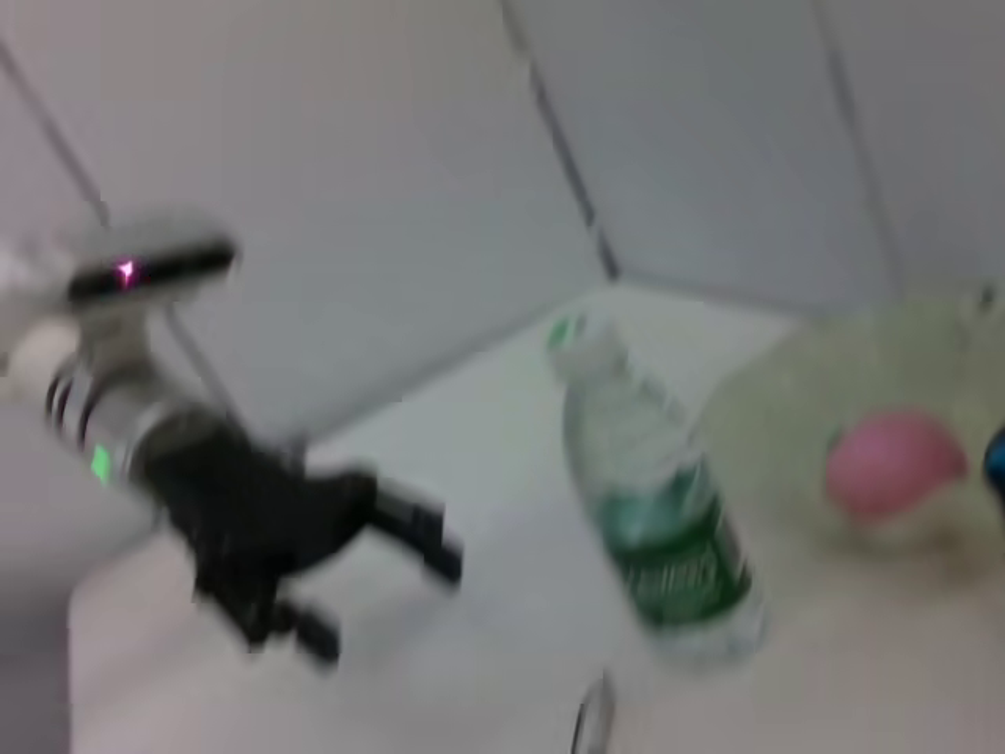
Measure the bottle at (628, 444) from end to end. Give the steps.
Real span ≈ 17.4 cm
Edge pixels: (572, 317), (723, 658)
Span in pixels = √((723 - 572)² + (658 - 317)²) = 373 px
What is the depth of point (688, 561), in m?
0.41
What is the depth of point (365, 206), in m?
0.90
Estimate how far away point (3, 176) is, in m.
0.78
